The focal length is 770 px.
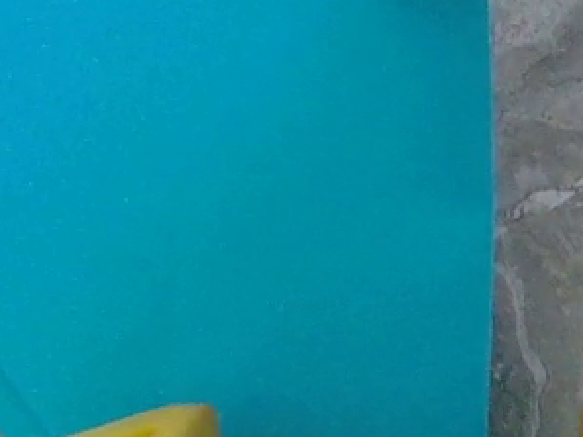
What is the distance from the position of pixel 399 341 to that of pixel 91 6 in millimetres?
64

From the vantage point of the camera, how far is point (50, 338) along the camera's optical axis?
12.5 cm

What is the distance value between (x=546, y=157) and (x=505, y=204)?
1.1 centimetres

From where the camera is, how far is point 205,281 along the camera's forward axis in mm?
113

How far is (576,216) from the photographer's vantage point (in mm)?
125

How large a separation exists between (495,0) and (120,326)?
0.085 metres

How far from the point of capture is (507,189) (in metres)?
0.129

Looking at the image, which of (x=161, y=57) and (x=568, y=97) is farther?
(x=568, y=97)

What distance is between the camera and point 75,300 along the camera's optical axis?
12.2 centimetres

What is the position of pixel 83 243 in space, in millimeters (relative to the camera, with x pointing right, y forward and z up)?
(-31, 119, -4)

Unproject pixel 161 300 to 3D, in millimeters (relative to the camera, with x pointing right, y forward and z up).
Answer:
(-18, 116, -12)

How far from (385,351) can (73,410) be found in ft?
0.169

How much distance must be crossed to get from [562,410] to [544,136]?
46 mm

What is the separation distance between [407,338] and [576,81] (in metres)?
0.058

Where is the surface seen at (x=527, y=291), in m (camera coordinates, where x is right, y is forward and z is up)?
(0.039, 0.124, -0.012)

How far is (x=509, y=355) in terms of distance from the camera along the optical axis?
0.123 meters

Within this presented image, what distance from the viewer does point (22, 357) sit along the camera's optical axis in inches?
5.03

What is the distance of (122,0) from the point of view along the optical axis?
0.109m

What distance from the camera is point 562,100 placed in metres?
0.129

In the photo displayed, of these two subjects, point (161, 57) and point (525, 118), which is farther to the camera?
point (525, 118)
